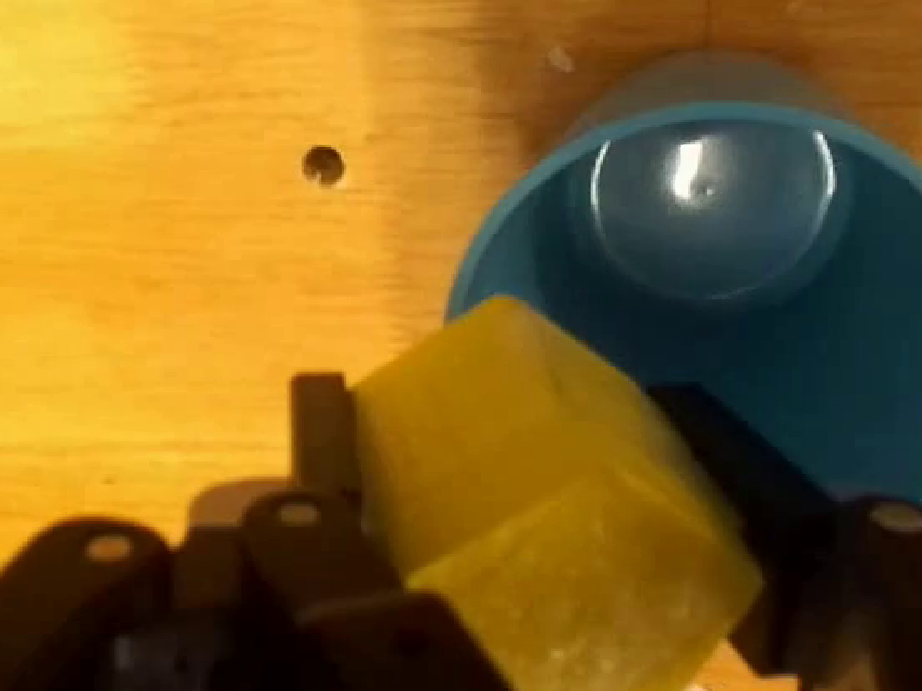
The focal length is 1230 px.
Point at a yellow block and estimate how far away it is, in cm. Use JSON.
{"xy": [550, 514], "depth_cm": 12.7}
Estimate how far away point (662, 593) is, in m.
0.131
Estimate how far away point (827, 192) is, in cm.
24.7
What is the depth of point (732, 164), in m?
0.251
